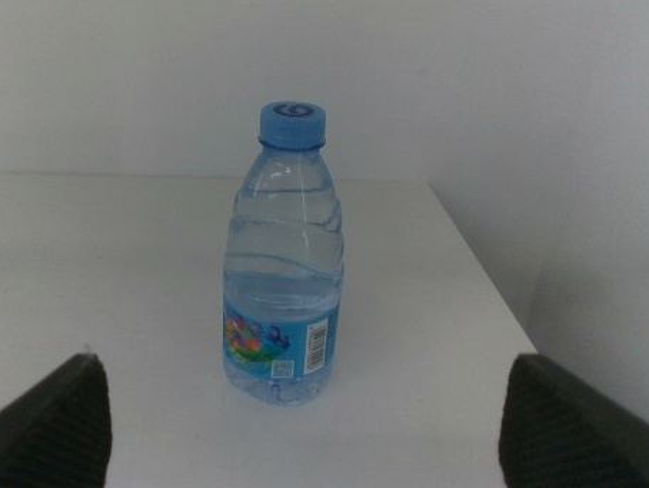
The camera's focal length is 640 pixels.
The separation between the fingertips and the bottle located at x=283, y=249 measures 207 mm.
